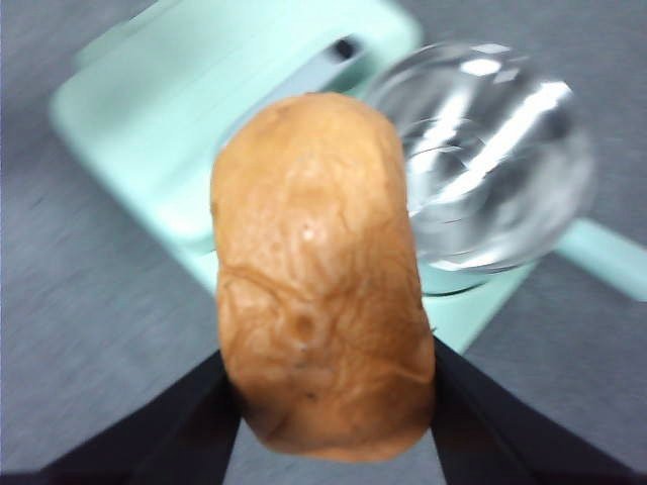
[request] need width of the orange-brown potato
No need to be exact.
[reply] 5 centimetres
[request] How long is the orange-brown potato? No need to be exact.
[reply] 8 centimetres
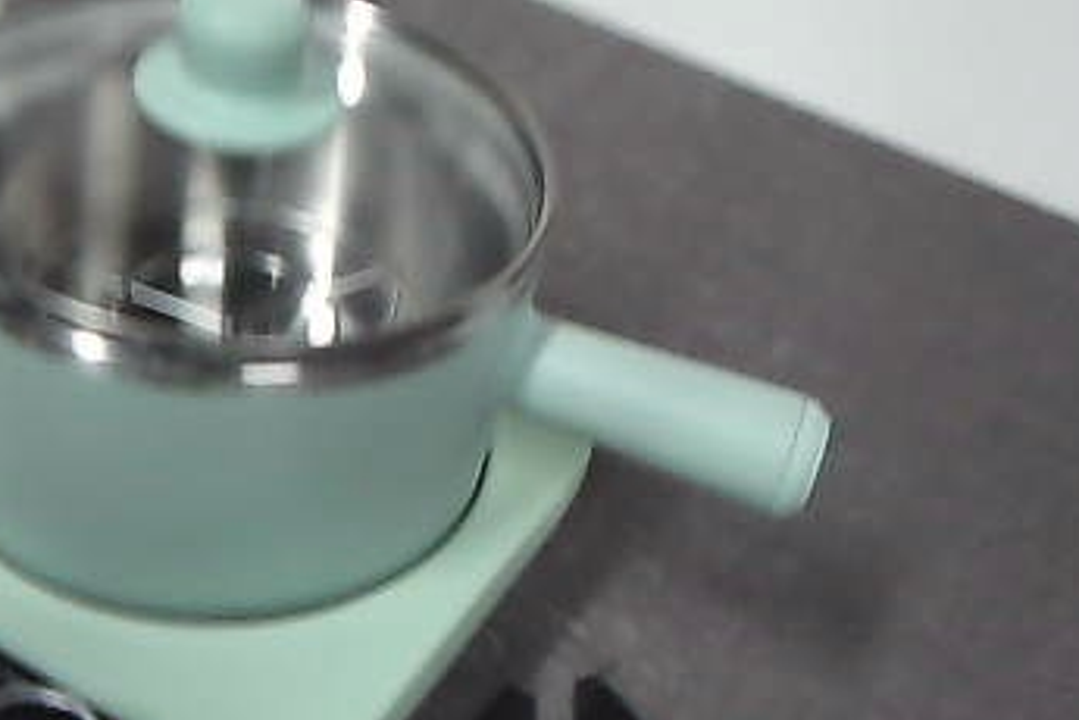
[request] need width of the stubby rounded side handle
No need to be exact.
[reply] 3 centimetres
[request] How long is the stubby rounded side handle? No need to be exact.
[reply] 8 centimetres
